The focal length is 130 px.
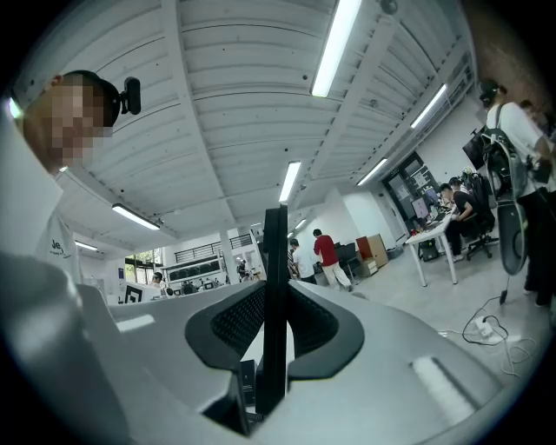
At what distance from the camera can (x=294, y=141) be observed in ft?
6.73

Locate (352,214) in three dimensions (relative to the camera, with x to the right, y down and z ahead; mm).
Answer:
(2235, -92, 3664)

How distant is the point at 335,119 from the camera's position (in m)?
1.75

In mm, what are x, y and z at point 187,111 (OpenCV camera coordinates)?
(-913, -1058, 937)

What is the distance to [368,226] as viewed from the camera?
357.1cm

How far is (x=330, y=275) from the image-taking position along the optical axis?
276.6 cm

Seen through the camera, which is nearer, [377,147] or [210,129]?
[210,129]

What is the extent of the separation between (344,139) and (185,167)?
298.0 cm

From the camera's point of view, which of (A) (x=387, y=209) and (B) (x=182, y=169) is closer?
(B) (x=182, y=169)

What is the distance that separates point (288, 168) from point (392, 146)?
9.976ft

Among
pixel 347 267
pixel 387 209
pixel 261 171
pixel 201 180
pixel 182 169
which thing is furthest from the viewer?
pixel 387 209

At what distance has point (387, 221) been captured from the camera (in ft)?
12.23

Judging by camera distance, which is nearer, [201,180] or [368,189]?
[201,180]

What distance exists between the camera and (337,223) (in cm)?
420.6

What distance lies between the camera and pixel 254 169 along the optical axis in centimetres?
238.2

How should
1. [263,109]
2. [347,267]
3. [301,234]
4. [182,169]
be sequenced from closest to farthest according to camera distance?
1. [263,109]
2. [182,169]
3. [347,267]
4. [301,234]

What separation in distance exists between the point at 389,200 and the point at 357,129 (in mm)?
3524

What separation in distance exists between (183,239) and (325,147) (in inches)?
181.88

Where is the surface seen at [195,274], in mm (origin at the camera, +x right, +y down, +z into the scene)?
(-2168, 1498, 2958)

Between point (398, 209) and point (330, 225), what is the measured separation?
274.4 cm

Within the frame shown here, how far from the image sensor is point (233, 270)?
3.54m

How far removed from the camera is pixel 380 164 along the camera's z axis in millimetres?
2688

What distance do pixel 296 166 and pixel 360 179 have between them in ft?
8.66
